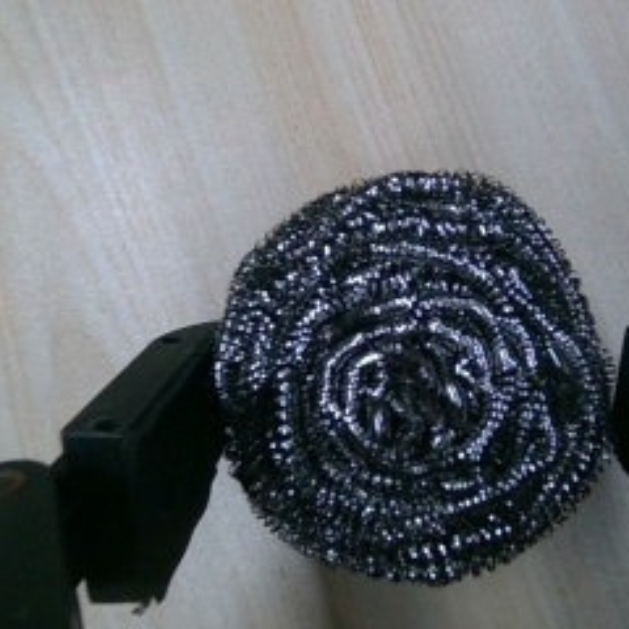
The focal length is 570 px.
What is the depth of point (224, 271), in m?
0.116
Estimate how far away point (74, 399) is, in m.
0.116
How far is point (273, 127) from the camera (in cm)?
11.7
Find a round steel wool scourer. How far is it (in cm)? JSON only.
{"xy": [412, 376], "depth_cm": 7.4}
